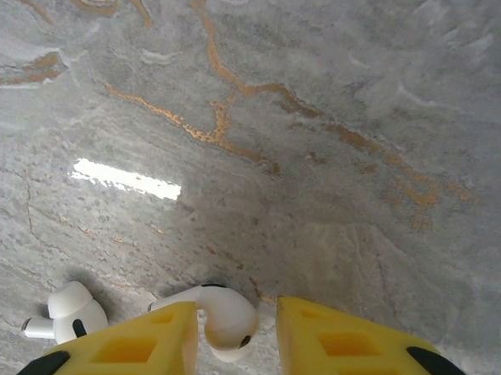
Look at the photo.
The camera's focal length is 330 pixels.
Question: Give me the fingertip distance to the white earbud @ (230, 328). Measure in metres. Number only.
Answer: 0.007

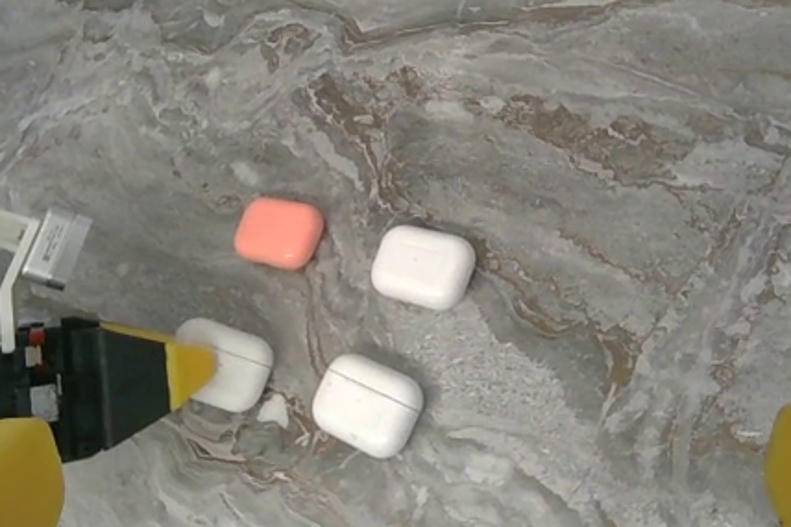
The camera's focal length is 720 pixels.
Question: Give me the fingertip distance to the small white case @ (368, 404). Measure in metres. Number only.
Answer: 0.301

